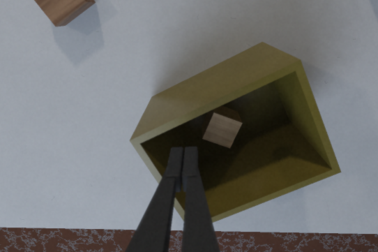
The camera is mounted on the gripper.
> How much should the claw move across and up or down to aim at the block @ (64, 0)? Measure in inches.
3.7 in left; 3.2 in up
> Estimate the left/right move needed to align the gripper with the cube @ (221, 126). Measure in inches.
1.1 in right
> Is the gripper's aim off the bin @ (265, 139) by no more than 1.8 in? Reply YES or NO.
NO
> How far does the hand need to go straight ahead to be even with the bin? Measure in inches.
3.6 in
